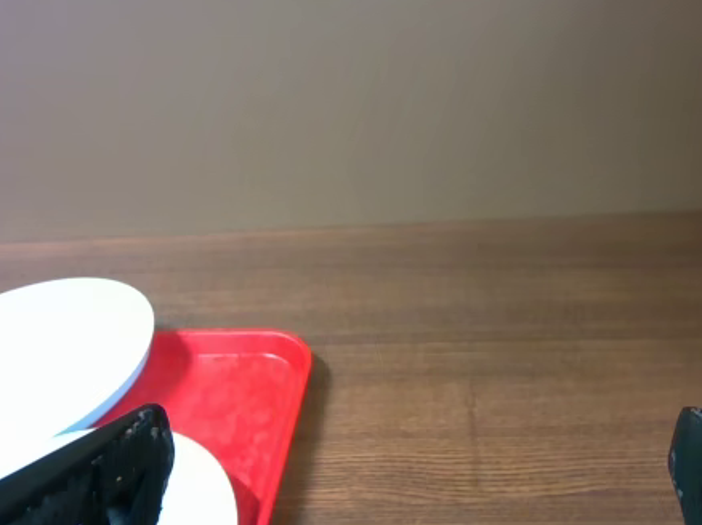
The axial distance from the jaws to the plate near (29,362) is 23.7 cm.
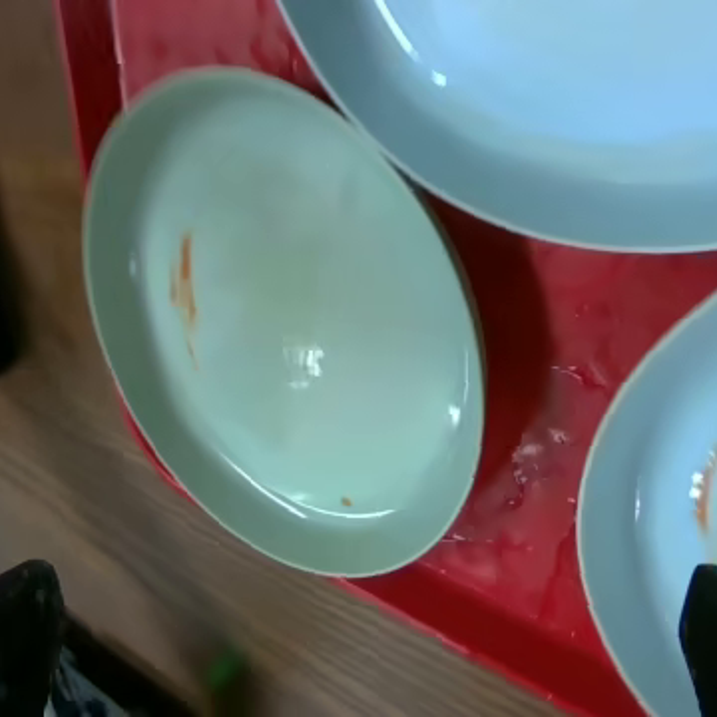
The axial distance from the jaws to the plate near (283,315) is 15.4 cm.
